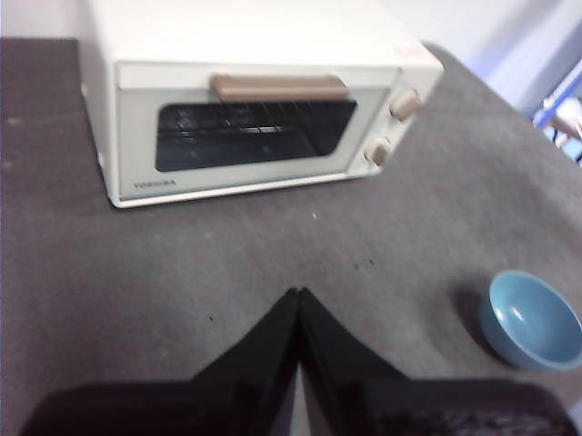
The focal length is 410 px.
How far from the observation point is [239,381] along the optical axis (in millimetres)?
78

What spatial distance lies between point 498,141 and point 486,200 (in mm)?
205

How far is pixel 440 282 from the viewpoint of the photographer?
1.754ft

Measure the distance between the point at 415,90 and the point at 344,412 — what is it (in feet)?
1.54

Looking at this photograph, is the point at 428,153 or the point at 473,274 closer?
the point at 473,274

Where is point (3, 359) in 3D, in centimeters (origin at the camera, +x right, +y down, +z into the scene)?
(-24.3, 11.6, 34.0)

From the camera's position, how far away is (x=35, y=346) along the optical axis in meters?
0.35

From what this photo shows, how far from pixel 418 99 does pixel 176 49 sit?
27.9 cm

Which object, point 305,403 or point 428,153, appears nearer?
point 305,403

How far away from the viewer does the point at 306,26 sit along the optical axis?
1.450 feet

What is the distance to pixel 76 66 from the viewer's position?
0.60 meters

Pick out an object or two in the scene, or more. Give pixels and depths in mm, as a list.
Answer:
- bowl (529,320): 509 mm

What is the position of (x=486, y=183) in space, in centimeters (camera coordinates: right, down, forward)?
(32.4, -6.0, 71.2)

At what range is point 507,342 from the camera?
0.44 meters

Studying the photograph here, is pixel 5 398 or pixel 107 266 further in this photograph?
pixel 107 266

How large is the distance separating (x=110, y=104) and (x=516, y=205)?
634 mm

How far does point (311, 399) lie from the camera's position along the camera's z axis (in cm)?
10.5

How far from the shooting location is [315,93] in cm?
38.8
